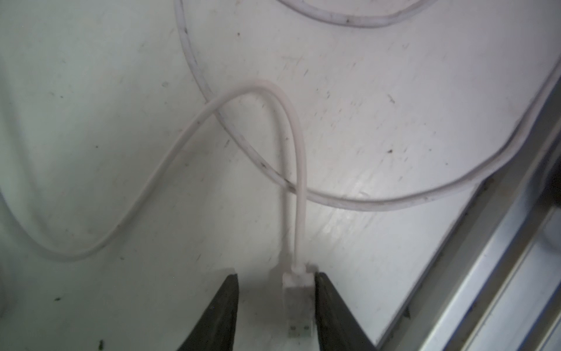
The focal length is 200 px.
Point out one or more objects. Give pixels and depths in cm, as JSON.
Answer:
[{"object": "usb plug", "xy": [299, 303], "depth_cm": 9.0}]

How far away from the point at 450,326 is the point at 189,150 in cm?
15.0

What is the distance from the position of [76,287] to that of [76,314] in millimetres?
13

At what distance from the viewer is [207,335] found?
61mm

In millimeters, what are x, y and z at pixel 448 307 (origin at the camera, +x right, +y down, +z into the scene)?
(82, 60, 94)

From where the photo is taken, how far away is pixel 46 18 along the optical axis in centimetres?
9.9

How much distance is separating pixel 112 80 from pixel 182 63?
0.036 meters

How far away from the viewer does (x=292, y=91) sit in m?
0.096

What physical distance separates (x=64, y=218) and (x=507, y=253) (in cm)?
21.8

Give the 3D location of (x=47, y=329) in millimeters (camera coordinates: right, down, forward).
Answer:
(-116, 74, 99)

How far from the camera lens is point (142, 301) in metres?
0.098

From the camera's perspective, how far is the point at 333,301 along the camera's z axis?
74 mm

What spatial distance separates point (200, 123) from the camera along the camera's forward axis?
9.7 cm

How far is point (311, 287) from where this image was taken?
89 mm

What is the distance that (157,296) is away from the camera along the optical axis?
98 millimetres
